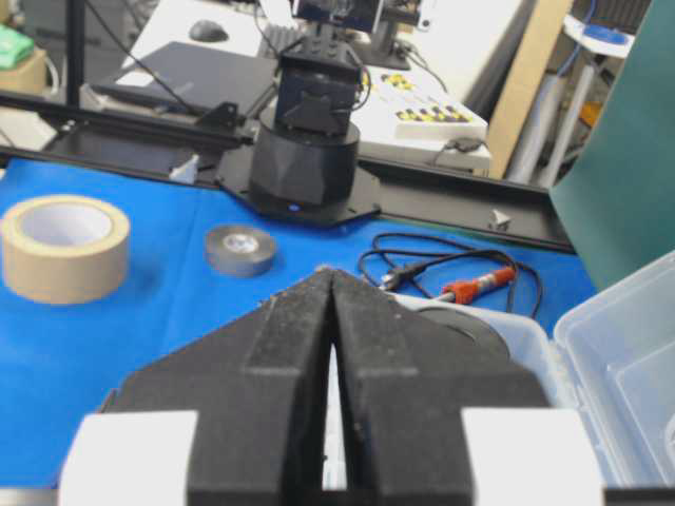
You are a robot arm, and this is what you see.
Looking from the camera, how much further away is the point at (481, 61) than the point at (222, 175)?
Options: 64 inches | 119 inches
64 inches
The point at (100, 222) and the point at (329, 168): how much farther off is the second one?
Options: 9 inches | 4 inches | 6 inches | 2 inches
6 inches
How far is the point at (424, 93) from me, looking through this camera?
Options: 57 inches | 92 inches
57 inches
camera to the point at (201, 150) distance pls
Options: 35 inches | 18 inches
35 inches
